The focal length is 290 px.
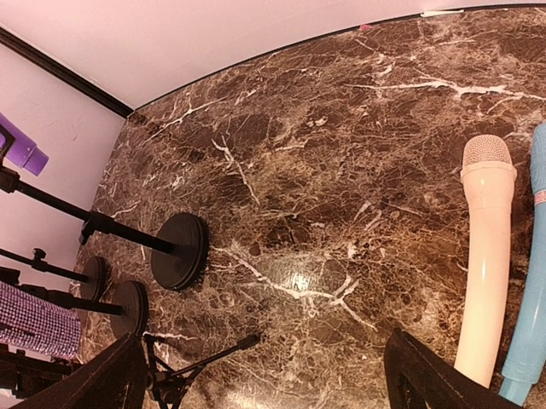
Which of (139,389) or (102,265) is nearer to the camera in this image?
(139,389)

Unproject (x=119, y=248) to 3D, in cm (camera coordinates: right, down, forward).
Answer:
(-28.7, 8.5, 52.5)

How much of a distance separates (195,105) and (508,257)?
548 mm

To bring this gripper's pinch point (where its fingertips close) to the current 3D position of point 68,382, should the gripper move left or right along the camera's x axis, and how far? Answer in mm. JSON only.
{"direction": "left", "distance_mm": 54}

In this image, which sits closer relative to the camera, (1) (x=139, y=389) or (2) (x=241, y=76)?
(1) (x=139, y=389)

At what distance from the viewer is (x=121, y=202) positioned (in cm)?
58.8

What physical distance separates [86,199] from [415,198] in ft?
2.682

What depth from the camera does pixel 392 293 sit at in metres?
0.229

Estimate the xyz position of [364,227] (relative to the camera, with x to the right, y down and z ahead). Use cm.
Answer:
(9.4, 2.2, 26.6)

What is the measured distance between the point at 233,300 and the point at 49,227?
64.3 cm

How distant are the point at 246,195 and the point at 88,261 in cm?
44.0

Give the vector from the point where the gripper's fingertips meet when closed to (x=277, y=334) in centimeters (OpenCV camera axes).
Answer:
(1.2, 7.9, 18.4)

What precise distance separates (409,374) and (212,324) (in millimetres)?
288

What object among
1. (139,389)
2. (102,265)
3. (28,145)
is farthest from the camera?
(102,265)

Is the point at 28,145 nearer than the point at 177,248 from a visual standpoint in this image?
Yes

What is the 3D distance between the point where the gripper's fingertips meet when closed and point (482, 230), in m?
0.181

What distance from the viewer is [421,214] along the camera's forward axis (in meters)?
0.237

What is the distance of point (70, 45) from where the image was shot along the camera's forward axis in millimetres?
543

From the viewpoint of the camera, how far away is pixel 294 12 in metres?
0.395

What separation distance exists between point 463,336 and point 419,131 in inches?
7.76

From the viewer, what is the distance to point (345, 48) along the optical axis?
0.362 metres

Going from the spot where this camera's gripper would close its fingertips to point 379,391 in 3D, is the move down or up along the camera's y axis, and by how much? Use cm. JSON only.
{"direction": "down", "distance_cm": 10.6}

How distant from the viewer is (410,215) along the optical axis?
0.244 meters

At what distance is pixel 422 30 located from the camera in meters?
0.297

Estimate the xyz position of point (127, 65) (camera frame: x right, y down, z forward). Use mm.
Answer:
(-335, -341, 602)

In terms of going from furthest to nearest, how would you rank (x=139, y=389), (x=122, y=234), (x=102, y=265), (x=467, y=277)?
1. (x=102, y=265)
2. (x=122, y=234)
3. (x=467, y=277)
4. (x=139, y=389)

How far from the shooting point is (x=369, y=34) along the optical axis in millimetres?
346
